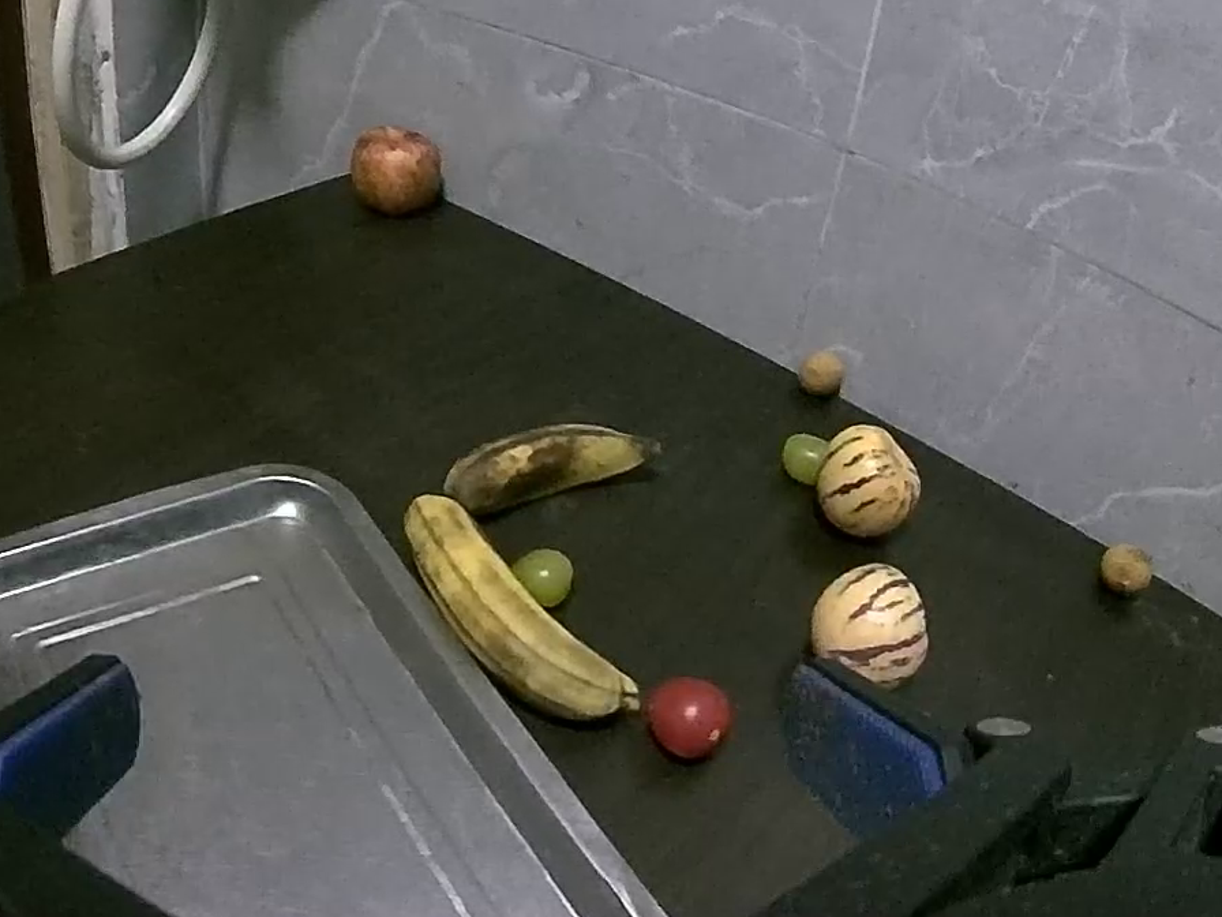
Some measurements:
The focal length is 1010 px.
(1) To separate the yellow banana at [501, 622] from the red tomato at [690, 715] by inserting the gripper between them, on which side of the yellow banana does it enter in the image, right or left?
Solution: right
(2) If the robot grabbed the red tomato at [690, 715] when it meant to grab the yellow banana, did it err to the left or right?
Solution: right
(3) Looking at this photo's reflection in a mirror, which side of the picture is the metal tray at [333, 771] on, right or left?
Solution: right
